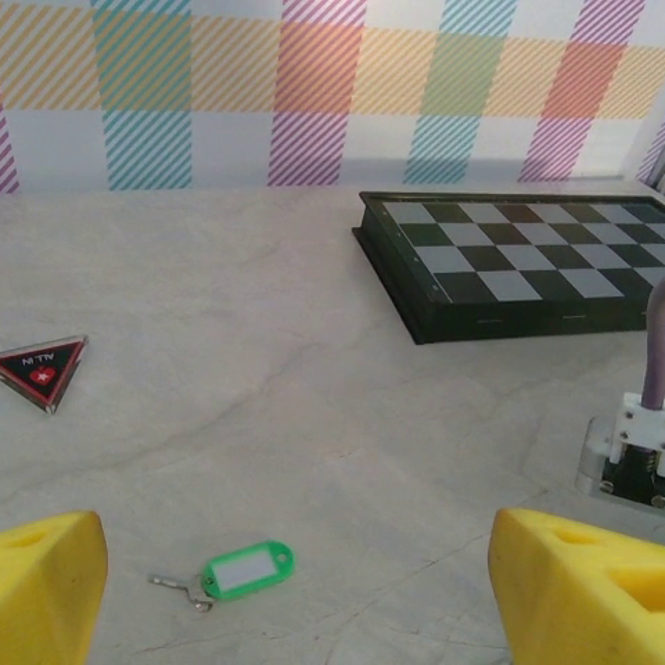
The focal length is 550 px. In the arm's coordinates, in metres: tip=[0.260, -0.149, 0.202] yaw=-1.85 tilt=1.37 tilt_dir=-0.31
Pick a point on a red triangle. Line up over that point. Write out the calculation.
Red triangle: at (42, 369)
Going straight down, the gripper lands: below the image
Offset right in the image: about -0.142 m
Offset up in the image: about 0.216 m
Image right, in the arm's axes = (cos(yaw), sin(yaw)) = (cos(-1.85), sin(-1.85)) = (-0.276, -0.961)
Image up, in the arm's axes = (-sin(yaw), cos(yaw)) = (0.961, -0.276)
Move = offset right * image right + offset up * image up = -0.142 * (-0.276, -0.961) + 0.216 * (0.961, -0.276) = (0.247, 0.077) m
Target = tip + move = (0.260, -0.149) + (0.247, 0.077) = (0.507, -0.072) m
Length of the move = sqrt(0.247^2 + 0.077^2) = 0.259 m
Lined up to begin with (within 0.02 m)? 0.259 >= 0.02, so no
